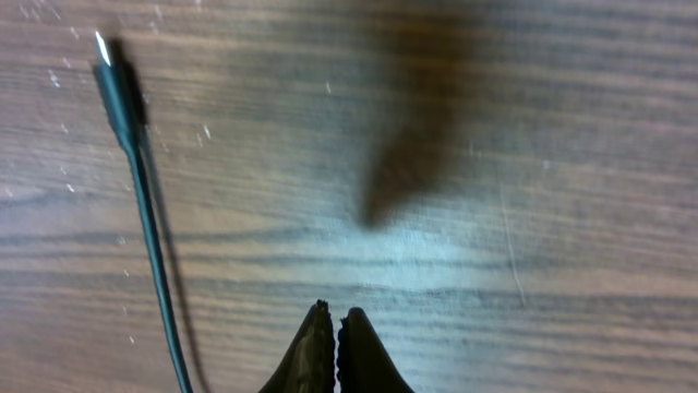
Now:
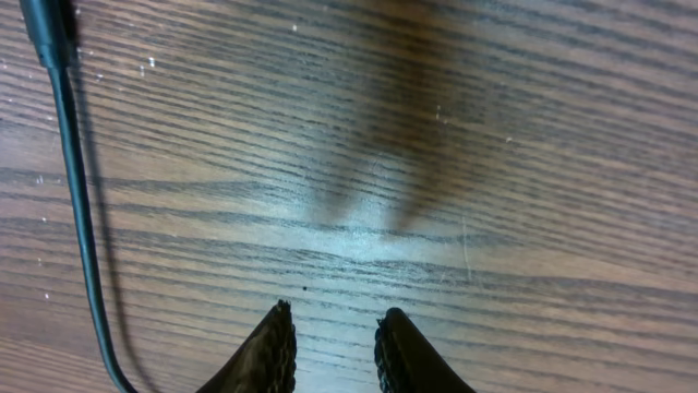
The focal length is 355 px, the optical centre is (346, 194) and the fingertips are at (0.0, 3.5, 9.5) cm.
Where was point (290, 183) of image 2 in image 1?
[338, 226]
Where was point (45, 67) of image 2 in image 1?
[123, 149]
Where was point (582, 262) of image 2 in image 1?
[644, 279]
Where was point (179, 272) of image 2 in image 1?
[244, 313]
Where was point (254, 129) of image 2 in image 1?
[301, 182]
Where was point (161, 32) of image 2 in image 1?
[215, 108]
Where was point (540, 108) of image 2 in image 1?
[574, 134]
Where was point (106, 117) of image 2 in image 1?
[173, 184]
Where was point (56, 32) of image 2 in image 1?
[131, 119]
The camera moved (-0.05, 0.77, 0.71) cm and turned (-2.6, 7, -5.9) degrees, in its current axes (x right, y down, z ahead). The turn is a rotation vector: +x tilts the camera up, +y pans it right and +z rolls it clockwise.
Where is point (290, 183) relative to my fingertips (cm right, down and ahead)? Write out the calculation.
In image 1: (338, 226)
Lens distortion: small
With the camera's turn undone = (338, 226) rotated by (2.6, -7, 5.9) degrees = (292, 207)
Disparity in y = 207 − 183 = 24 px
Pixels from centre = 207 − 194 = 13 px
Depth = (focal length × move down − pixels from centre × move ahead) ÷ disparity = (355 × 0.77 − 13 × 0.71) ÷ 24 = (273.35 − 9.23) ÷ 24 = 264.12 ÷ 24 = 11.0 cm
Right of the camera = (x − centre x) × depth ÷ focal length = (290 − 346) × 11.0 ÷ 355 = -1.7 cm
Down from the camera = (y − centre y) × depth ÷ focal length = (183 − 194) × 11.0 ÷ 355 = -0.3 cm
From the fingertips = (right, down, depth) − fingertips = (-1.7, -0.3, 11.0) − (0.0, 3.5, 9.5) = (-1.7, -3.8, 1.5) cm
Between the fingers? no
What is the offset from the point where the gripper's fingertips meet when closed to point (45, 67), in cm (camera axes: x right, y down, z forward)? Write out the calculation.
In image 1: (123, 149)
Lens distortion: small
With the camera's turn undone = (123, 149) rotated by (2.6, -7, 5.9) degrees = (62, 100)
Disparity in y = 100 − 67 = 33 px
Pixels from centre = 100 − 194 = -94 px
Depth = (focal length × move down − pixels from centre × move ahead) ÷ disparity = (355 × 0.77 − (-94) × 0.71) ÷ 33 = (273.35 − (-66.74)) ÷ 33 = 340.09 ÷ 33 = 10.3 cm
Right of the camera = (x − centre x) × depth ÷ focal length = (45 − 346) × 10.3 ÷ 355 = -8.7 cm
Down from the camera = (y − centre y) × depth ÷ focal length = (67 − 194) × 10.3 ÷ 355 = -3.7 cm
From the fingertips = (right, down, depth) − fingertips = (-8.7, -3.7, 10.3) − (0.0, 3.5, 9.5) = (-8.7, -7.2, 0.8) cm
Between the fingers? no
